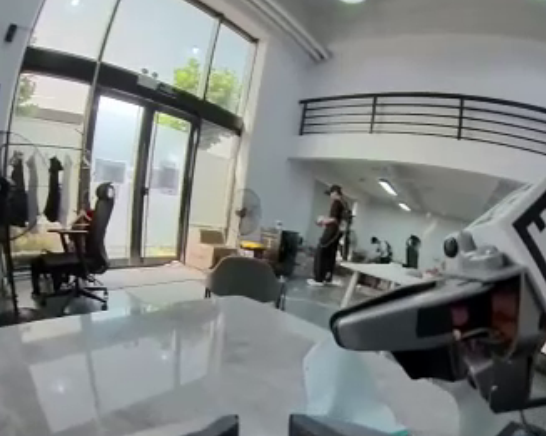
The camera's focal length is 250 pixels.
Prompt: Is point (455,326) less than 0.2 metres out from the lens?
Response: yes

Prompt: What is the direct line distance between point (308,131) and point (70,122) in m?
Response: 4.18

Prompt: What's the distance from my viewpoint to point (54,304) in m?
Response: 1.74

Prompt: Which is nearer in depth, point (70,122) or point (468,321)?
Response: point (468,321)

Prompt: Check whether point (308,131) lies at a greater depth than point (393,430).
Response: yes

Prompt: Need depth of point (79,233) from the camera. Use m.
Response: 1.90

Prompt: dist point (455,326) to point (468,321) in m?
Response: 0.01

